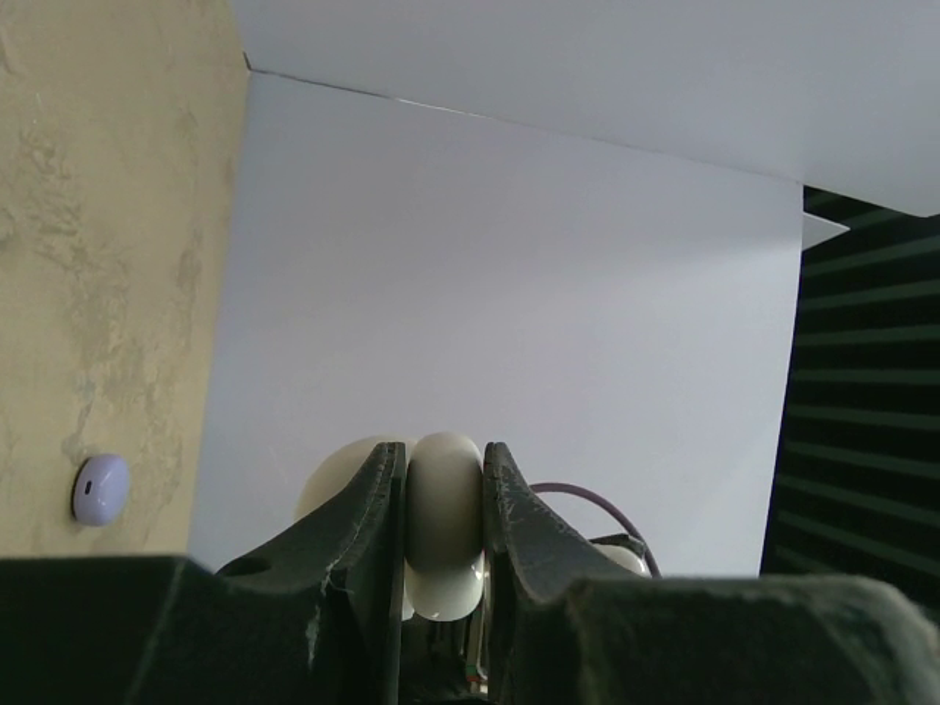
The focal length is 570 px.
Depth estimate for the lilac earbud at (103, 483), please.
Its depth is about 38.2 centimetres.

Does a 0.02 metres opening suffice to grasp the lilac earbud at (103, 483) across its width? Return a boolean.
false

